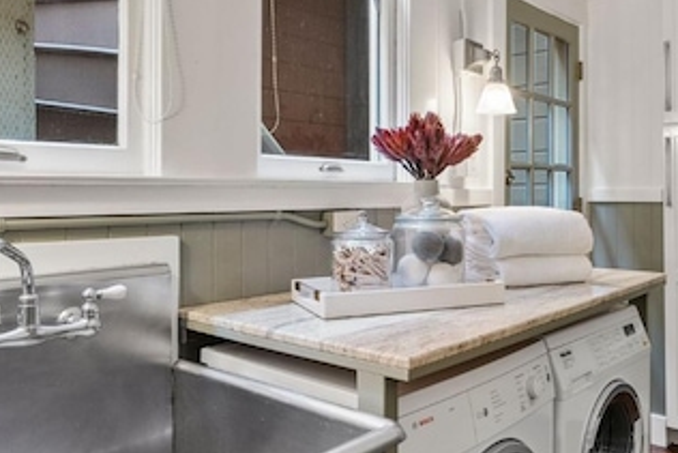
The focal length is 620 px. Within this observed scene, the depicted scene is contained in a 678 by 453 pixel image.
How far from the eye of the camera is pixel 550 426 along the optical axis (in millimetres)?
1487

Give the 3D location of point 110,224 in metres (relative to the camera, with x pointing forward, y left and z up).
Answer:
(1.49, 0.50, 0.01)

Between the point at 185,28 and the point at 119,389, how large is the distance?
2.86 ft

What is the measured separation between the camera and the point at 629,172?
2967 mm

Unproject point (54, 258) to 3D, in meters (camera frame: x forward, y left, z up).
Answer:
(1.38, 0.58, -0.06)

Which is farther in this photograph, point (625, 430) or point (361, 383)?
point (625, 430)

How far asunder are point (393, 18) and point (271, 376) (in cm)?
140

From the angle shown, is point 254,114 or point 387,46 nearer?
point 254,114

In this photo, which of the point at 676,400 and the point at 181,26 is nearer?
the point at 181,26

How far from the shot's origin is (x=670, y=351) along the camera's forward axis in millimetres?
2760

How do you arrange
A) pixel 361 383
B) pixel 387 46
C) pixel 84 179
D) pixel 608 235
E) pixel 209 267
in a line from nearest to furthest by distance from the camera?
pixel 361 383 < pixel 84 179 < pixel 209 267 < pixel 387 46 < pixel 608 235

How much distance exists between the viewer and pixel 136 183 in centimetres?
149

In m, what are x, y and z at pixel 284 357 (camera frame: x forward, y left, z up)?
(1.45, 0.12, -0.30)

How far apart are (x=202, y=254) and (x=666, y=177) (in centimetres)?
222

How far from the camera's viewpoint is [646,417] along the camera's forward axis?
6.13 ft

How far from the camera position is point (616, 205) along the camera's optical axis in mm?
3042

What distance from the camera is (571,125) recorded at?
3025mm

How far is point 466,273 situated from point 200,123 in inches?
33.4

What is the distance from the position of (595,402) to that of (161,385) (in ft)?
3.61

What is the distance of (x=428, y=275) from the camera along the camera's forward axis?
63.1 inches

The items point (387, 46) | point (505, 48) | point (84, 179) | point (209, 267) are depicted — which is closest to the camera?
point (84, 179)

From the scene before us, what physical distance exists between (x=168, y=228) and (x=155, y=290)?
0.16m

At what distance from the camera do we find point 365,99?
2.21 meters
